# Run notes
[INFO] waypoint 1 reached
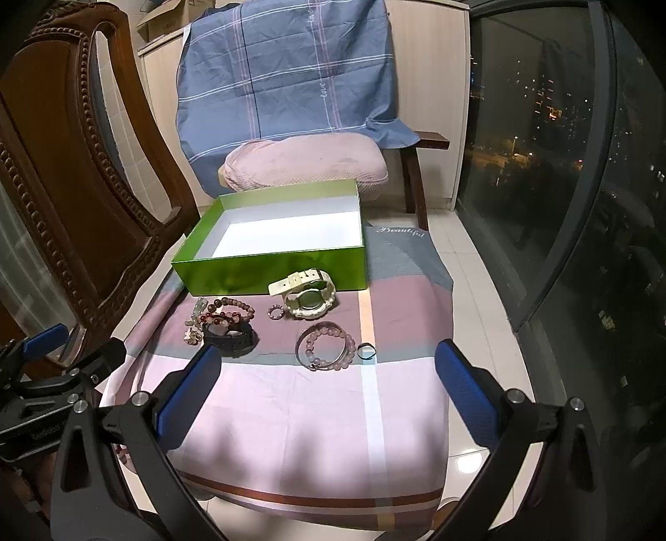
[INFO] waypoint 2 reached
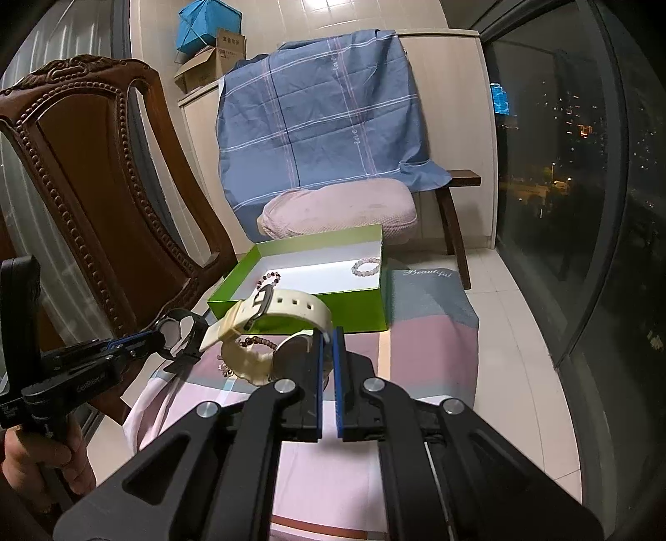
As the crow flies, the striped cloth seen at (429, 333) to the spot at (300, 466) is 22.1 centimeters.
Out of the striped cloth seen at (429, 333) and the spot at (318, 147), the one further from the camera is the spot at (318, 147).
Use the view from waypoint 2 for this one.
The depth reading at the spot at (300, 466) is 20.0 centimeters.
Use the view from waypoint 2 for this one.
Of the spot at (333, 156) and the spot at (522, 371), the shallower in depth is the spot at (522, 371).
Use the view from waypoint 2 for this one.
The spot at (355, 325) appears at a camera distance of 33.9 centimeters.
